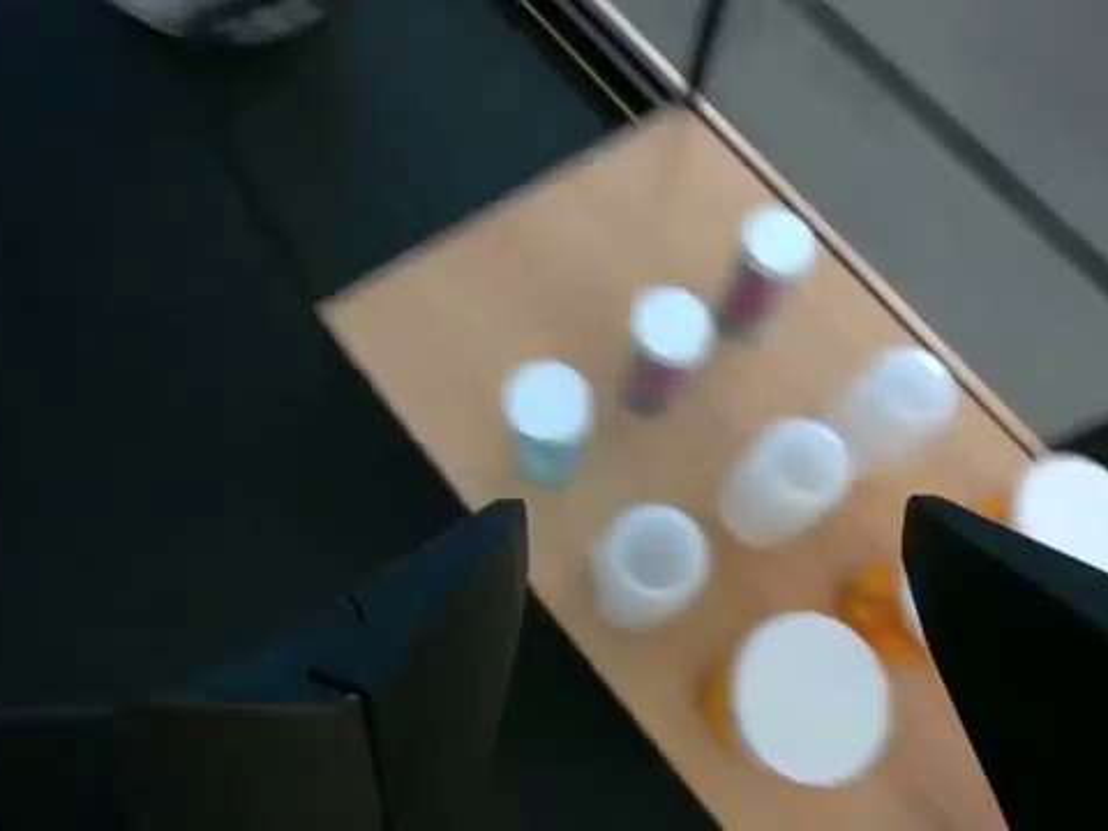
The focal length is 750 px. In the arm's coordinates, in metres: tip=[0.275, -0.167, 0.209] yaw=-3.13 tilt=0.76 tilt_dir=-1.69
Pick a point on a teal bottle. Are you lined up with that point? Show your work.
Teal bottle: at (548, 416)
Going straight down, the gripper lands at: (636, 647)
Gap right in the picture ~ -0.033 m
Gap up in the picture ~ 0.060 m
Picture right, in the arm's axes = (cos(yaw), sin(yaw)) = (cos(-3.13), sin(-3.13)) = (-1.000, -0.012)
Picture up, in the arm's axes = (-sin(yaw), cos(yaw)) = (0.012, -1.000)
Move = gap right * picture right + gap up * picture up = -0.033 * (-1.000, -0.012) + 0.060 * (0.012, -1.000) = (0.034, -0.060) m
Target = tip + move = (0.275, -0.167) + (0.034, -0.060) = (0.309, -0.227) m
Length of the move = sqrt(0.034**2 + (-0.060)**2) = 0.069 m
Lined up (within 0.02 m)? 0.069 >= 0.02, so no
